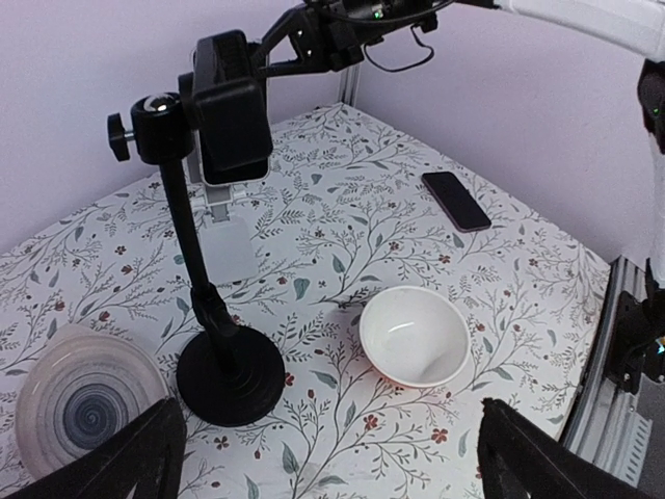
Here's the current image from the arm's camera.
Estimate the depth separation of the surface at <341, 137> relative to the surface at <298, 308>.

28.6 cm

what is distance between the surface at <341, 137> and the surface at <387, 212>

23.3 cm

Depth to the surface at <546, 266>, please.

49.9 cm

